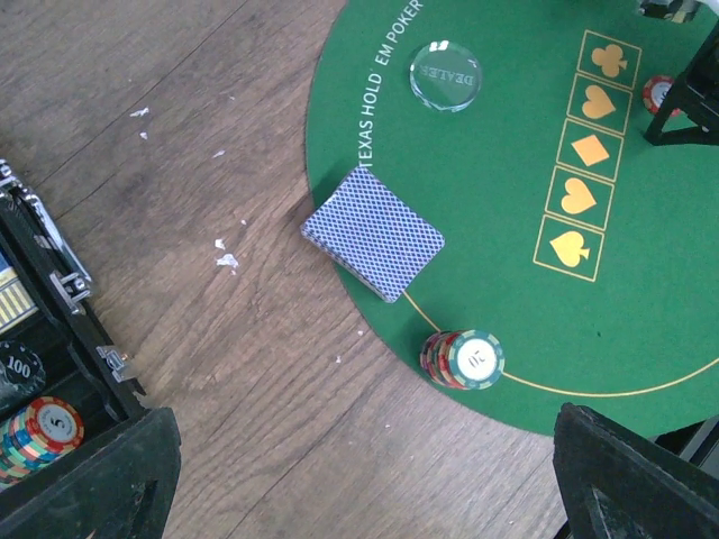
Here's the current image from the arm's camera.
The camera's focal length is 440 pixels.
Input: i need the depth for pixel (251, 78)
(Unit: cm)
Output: That's 36.2 cm.
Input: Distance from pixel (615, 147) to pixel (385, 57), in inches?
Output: Estimated: 8.5 in.
